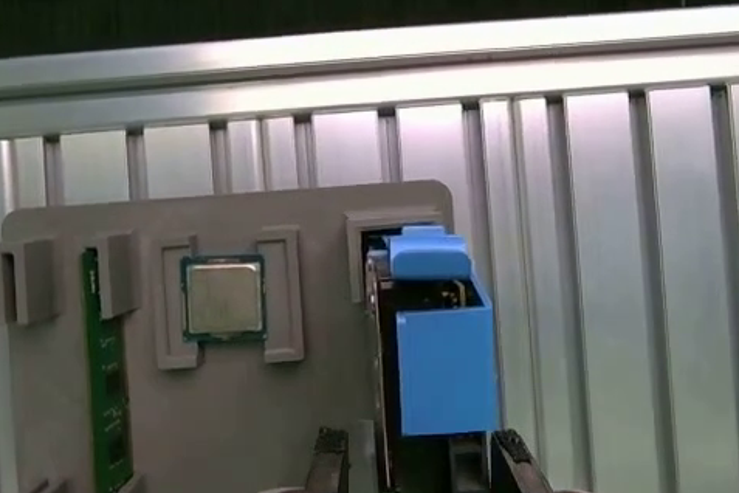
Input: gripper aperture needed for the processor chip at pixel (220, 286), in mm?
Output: 35
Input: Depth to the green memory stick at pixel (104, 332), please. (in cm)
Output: 26.0
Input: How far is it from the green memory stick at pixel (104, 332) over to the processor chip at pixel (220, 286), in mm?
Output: 53
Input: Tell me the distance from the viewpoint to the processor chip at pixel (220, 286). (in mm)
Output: 264
